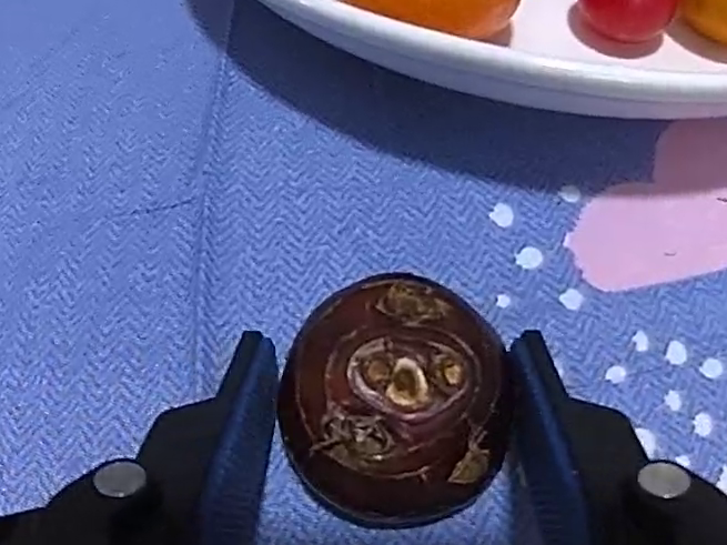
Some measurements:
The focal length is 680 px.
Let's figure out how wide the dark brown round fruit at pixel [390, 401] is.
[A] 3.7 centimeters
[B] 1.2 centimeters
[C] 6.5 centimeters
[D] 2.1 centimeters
[A]
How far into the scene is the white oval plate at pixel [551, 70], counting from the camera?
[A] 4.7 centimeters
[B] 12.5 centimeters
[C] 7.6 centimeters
[B]
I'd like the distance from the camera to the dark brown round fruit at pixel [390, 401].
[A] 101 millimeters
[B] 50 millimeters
[A]
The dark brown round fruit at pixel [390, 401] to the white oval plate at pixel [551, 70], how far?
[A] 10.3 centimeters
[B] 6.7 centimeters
[B]
